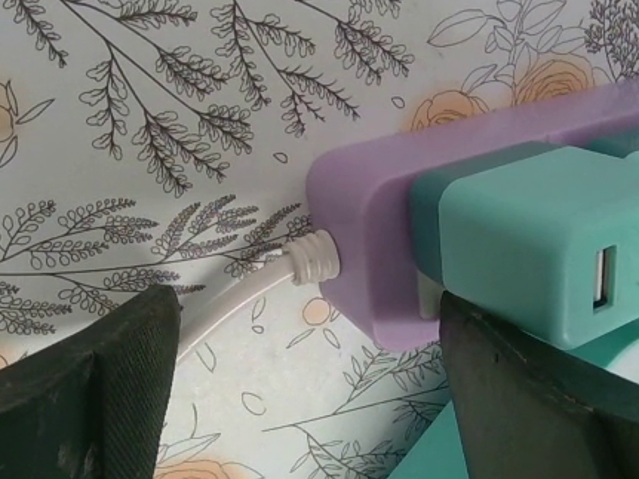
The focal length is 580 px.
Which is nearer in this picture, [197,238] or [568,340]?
[568,340]

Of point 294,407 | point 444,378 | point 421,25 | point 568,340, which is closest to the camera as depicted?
point 568,340

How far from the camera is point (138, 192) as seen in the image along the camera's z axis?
14.2 centimetres

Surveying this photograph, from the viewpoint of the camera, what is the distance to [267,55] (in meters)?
0.14

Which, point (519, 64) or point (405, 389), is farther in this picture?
point (405, 389)

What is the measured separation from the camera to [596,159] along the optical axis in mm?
123

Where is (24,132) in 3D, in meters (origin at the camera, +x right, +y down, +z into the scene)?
(-0.066, -0.024, 0.127)

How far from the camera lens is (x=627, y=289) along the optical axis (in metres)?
0.11

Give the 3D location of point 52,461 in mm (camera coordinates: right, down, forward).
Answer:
(-36, 30, 78)

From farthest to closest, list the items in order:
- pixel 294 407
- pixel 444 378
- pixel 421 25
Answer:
pixel 444 378, pixel 294 407, pixel 421 25

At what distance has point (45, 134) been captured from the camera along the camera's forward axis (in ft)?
0.42

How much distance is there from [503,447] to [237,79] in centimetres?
10.1

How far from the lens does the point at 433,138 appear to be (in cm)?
15.7

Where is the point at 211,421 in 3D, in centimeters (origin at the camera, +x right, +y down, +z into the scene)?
(-3.2, 5.4, 17.2)

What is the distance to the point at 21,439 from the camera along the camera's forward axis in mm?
69

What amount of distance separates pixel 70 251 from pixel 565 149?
0.389ft

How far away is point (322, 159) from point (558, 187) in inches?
2.56

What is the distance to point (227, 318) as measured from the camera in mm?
159

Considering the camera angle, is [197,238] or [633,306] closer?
[633,306]

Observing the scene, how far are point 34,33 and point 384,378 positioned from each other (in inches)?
5.66

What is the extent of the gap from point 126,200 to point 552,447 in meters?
0.11

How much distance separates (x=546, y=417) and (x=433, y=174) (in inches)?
2.53

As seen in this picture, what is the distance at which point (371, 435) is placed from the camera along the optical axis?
20.2 cm
